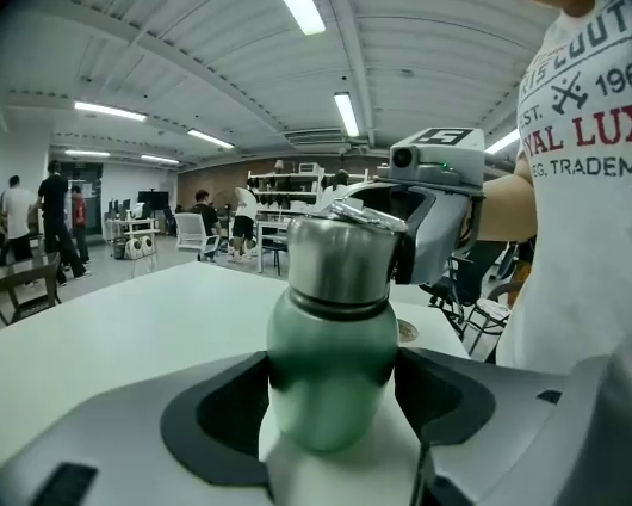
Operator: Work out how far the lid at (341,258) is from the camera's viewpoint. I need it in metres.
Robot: Approx. 0.073 m.
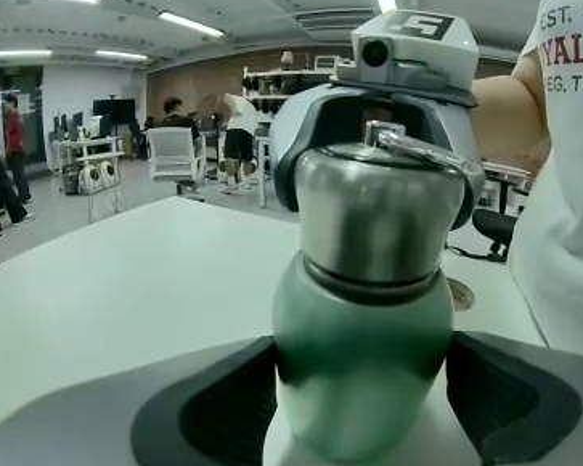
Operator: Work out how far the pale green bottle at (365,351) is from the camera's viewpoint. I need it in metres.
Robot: Approx. 0.081 m.
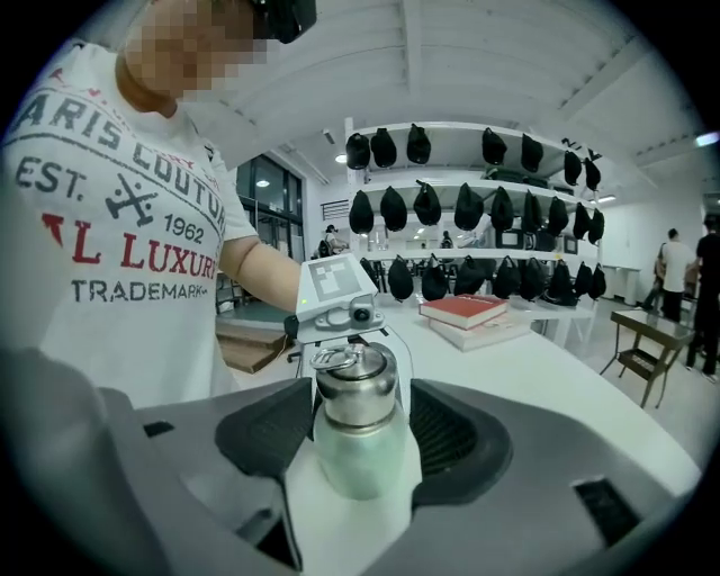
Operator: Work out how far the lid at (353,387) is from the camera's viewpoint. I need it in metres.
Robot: Approx. 0.087 m.
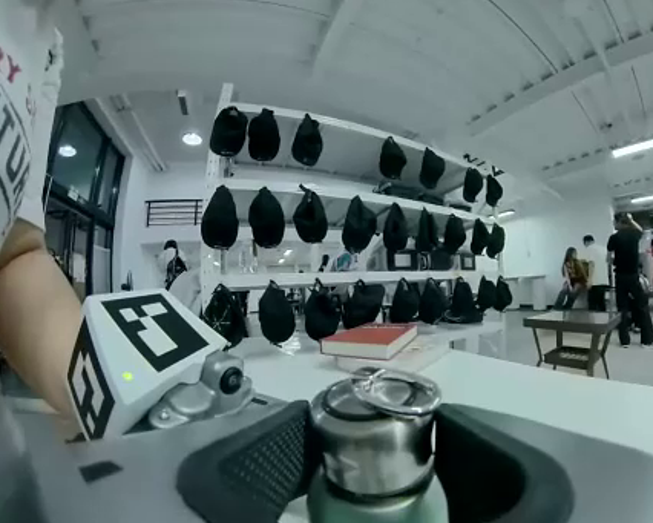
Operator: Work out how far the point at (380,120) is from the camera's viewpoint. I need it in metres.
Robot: Approx. 2.439 m.
